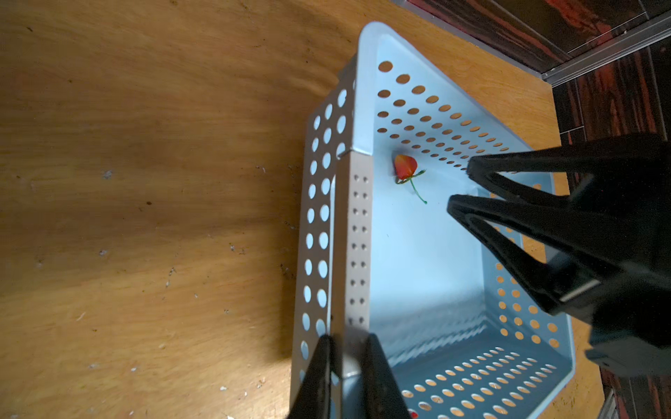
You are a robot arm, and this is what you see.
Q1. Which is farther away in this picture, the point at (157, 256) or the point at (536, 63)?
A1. point at (536, 63)

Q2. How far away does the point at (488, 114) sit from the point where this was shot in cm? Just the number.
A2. 18.1

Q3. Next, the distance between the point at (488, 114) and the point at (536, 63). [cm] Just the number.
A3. 55.8

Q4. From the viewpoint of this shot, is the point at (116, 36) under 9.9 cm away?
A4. no

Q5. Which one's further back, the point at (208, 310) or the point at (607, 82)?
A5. point at (607, 82)

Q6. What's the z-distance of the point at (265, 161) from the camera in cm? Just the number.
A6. 18.4

